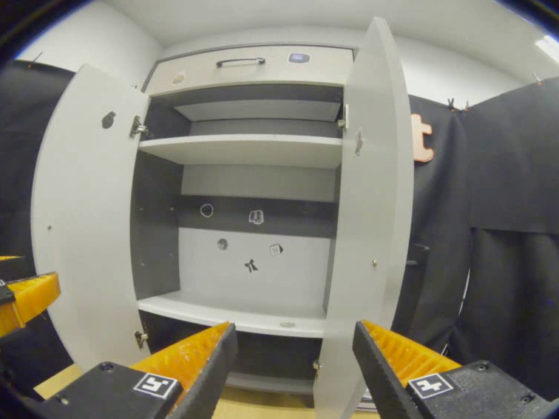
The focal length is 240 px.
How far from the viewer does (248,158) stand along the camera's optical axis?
1.953ft

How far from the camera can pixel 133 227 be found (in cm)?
49.2

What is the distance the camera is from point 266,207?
730 millimetres

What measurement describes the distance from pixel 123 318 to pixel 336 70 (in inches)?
30.40

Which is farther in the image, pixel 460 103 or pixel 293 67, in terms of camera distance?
pixel 460 103

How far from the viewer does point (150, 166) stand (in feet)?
1.79

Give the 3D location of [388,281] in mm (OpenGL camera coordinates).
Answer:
(85, -63, -163)

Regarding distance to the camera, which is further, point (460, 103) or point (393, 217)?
point (460, 103)

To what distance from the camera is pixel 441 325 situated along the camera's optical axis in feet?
2.61

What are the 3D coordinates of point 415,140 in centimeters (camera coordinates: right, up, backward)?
(59.4, 36.7, -89.8)

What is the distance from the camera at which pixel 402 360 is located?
78 mm

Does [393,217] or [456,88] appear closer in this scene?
[393,217]

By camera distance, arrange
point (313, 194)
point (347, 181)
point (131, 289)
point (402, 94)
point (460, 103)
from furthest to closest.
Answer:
point (460, 103) > point (313, 194) > point (131, 289) > point (347, 181) > point (402, 94)

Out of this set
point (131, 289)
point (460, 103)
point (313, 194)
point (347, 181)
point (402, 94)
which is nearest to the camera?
point (402, 94)

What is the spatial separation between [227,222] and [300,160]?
0.32 metres

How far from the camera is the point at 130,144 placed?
43.5cm

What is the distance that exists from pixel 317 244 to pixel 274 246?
13.3cm

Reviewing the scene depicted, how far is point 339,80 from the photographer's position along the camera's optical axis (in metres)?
0.41

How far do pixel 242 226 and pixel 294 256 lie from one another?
0.19m

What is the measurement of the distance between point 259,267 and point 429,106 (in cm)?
115.9

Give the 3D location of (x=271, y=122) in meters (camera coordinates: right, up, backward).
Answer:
(-0.027, 0.312, -0.701)

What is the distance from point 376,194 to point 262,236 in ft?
1.80

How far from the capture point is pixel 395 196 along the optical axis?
0.17 meters
